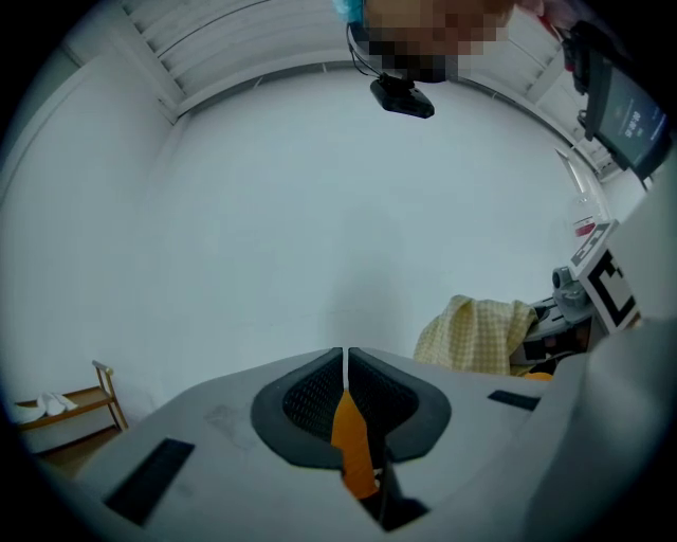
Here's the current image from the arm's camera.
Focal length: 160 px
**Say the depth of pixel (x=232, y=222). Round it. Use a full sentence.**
The camera sees pixel (x=232, y=222) at a depth of 53 centimetres.

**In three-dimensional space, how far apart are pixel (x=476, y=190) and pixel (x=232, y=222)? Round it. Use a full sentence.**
distance from pixel (x=476, y=190) to pixel (x=232, y=222) is roughly 106 centimetres

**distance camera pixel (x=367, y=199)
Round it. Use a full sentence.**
The distance between the camera and pixel (x=367, y=199) comes out to 55 centimetres.

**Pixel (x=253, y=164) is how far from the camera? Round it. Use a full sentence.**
Measured from the camera, pixel (x=253, y=164) is 56 centimetres away.

